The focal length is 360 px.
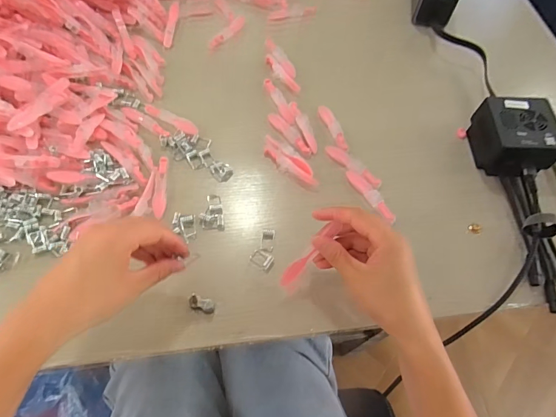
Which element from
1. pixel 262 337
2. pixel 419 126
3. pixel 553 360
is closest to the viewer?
pixel 262 337

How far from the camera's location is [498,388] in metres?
0.992

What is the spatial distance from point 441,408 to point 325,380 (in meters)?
0.151

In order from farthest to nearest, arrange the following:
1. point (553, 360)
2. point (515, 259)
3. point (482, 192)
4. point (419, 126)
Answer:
point (553, 360) → point (419, 126) → point (482, 192) → point (515, 259)

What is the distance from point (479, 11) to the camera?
69.1 centimetres

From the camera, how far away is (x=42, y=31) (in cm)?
46.8

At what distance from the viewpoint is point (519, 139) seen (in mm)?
401

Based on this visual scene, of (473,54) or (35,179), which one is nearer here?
(35,179)

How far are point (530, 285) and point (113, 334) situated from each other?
1.332ft

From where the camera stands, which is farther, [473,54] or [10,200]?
[473,54]

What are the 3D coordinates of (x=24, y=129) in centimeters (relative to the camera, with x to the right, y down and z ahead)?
(-27.8, -8.5, 39.9)

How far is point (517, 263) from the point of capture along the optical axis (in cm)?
37.3

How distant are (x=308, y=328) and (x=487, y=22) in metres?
0.648

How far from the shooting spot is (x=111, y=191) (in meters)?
0.390

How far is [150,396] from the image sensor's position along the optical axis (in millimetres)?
345

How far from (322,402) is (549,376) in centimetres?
100.4

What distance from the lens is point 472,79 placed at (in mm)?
498

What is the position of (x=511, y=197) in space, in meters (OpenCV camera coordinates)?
(0.258, -0.010, 0.412)

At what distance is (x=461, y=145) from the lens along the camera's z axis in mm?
458

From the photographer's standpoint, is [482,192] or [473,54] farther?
[473,54]

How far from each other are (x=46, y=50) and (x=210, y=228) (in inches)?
12.67

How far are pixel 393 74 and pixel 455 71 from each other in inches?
3.09

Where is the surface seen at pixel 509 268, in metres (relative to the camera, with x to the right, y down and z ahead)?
(0.234, 0.062, 0.372)
